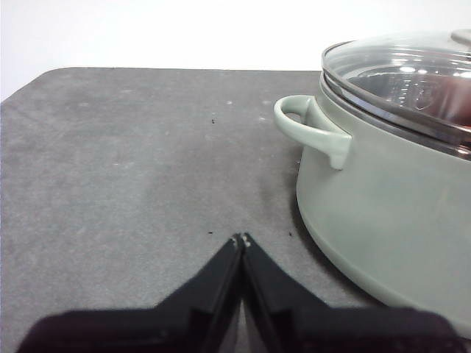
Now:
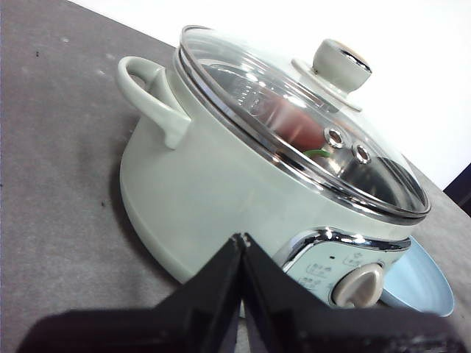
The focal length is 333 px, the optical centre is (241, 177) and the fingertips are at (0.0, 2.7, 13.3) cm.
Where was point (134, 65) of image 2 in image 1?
[287, 104]
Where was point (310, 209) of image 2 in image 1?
out of view
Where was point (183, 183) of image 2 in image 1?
[360, 200]
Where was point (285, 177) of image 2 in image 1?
out of view
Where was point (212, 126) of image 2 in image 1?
[375, 136]
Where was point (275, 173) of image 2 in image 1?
[467, 167]
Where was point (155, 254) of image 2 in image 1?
[350, 276]
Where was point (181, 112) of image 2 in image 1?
[339, 132]
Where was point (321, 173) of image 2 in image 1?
out of view
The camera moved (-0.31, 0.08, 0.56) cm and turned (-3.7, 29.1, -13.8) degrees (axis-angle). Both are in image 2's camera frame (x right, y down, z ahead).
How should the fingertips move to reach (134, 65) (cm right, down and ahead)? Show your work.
Same point in image 1: (287, 104)
Lens distortion: small
Corrected for the turn = (287, 104) rotated by (3.7, -29.1, 13.8) degrees = (134, 69)
Parallax in y = 69 - 65 = 4 px, too small to triangulate
Depth by eye: about 22.5 cm
Right of the camera = (x - centre x) * depth / focal length = (134 - 241) * 22.5 / 333 = -7.2 cm
Down from the camera = (y - centre y) * depth / focal length = (65 - 177) * 22.5 / 333 = -7.6 cm
From the fingertips = (right, down, depth) - fingertips = (-7.2, -7.6, 22.5) - (0.0, 2.7, 13.3) = (-7.2, -10.3, 9.2) cm
Between the fingers? no
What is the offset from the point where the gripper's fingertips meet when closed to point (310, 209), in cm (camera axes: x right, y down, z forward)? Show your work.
Same point in image 1: out of view, so can't triangulate
Depth by eye: about 18.8 cm
Right of the camera = (x - centre x) * depth / focal length = (310 - 241) * 18.8 / 333 = 3.9 cm
Down from the camera = (y - centre y) * depth / focal length = (209 - 177) * 18.8 / 333 = 1.8 cm
From the fingertips = (right, down, depth) - fingertips = (3.9, 1.8, 18.8) - (0.0, 2.7, 13.3) = (3.9, -0.9, 5.5) cm
Between the fingers? no
